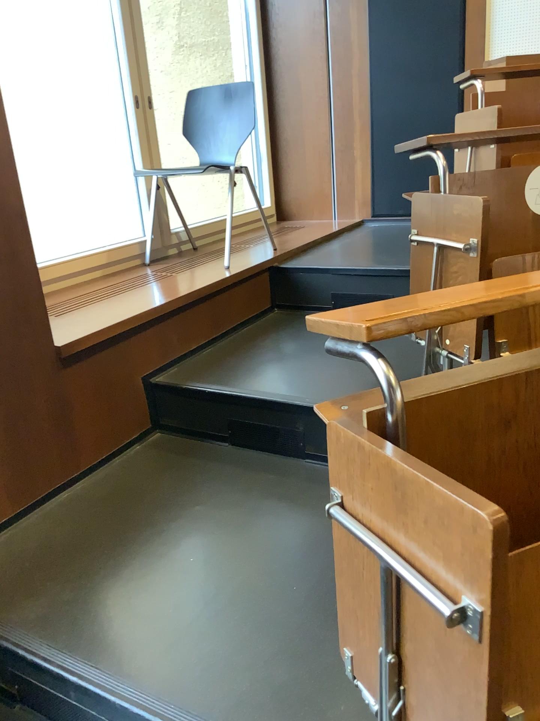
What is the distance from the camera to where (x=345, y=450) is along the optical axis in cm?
77

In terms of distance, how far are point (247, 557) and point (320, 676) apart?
16.1 inches

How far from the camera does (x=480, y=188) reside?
1700mm

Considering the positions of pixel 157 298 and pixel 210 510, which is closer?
pixel 210 510

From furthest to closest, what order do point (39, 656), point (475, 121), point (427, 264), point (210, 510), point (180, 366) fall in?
point (475, 121) > point (180, 366) > point (210, 510) > point (427, 264) > point (39, 656)

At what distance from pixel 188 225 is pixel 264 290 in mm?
769

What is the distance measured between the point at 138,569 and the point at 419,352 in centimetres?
111

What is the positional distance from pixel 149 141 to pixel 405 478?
110 inches

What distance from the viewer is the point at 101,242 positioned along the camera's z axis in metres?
2.87

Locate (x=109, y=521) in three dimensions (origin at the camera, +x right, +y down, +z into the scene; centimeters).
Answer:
(-46, 49, 174)

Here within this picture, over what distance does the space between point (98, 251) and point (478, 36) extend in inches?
94.3

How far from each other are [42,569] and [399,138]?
320cm

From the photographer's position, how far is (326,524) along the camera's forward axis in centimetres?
158

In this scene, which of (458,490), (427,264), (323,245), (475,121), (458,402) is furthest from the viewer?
(323,245)

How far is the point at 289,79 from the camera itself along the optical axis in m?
3.91

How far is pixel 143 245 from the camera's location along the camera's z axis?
9.96 ft

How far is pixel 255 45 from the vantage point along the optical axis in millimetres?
3896

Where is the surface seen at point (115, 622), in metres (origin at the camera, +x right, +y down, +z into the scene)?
(-0.35, 0.61, 1.36)

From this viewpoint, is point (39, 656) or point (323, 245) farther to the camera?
point (323, 245)

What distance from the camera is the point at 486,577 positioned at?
1.87ft

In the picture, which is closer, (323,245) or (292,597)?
(292,597)

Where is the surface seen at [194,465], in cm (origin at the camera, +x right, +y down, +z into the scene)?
(-25, 38, 205)

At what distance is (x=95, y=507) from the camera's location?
71.6 inches
